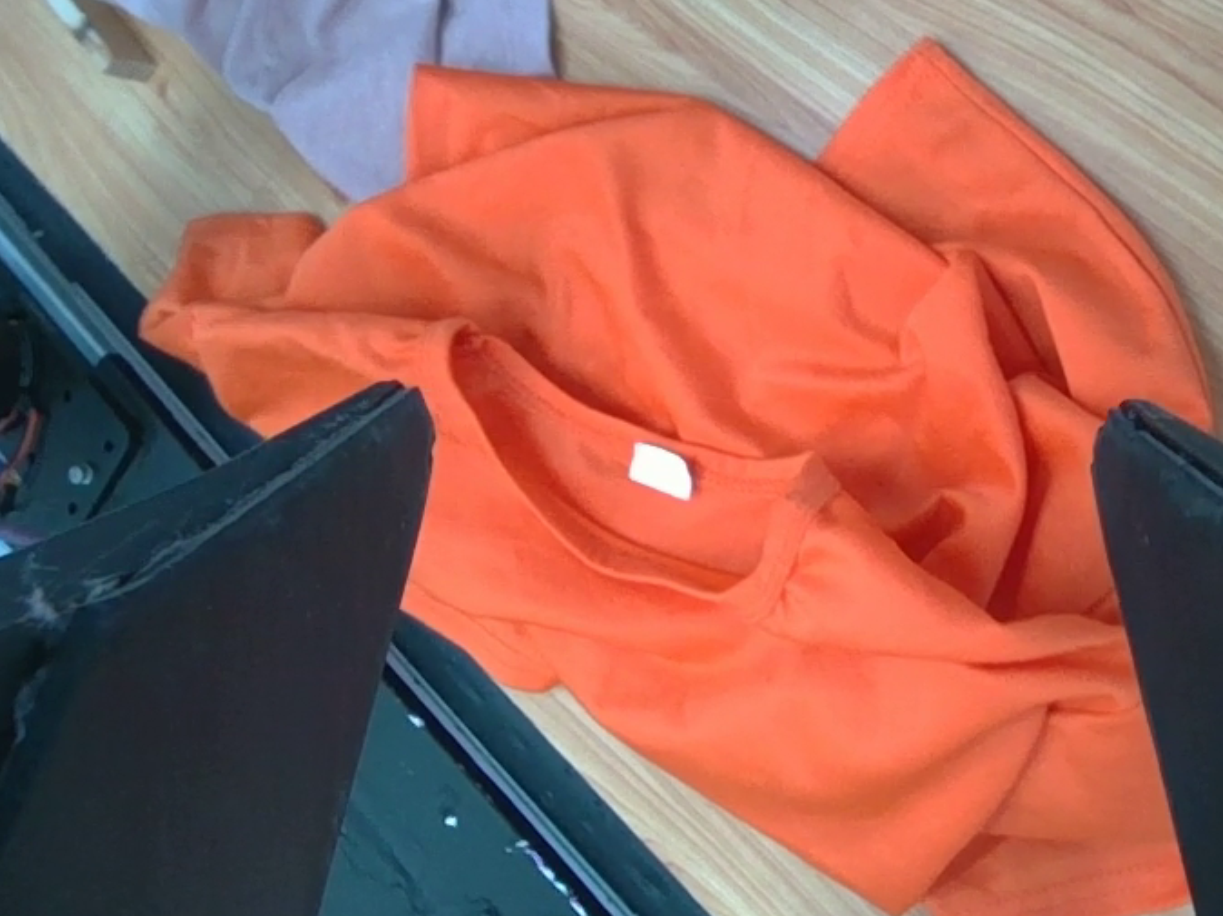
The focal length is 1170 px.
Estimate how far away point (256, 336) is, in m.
0.469
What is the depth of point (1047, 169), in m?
0.405
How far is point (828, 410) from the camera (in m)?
0.426
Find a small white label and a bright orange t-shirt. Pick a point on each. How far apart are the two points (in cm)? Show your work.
Small white label: at (655, 468), depth ≈ 43.5 cm
Bright orange t-shirt: at (866, 323), depth ≈ 42.1 cm
Difference across the image ≈ 9.4 cm
Depth difference = 43.5 - 42.1 = 1.4 cm
Total distance = √(difference across the image² + depth difference²) = √(9.4² + 1.4²) = 9.5 cm
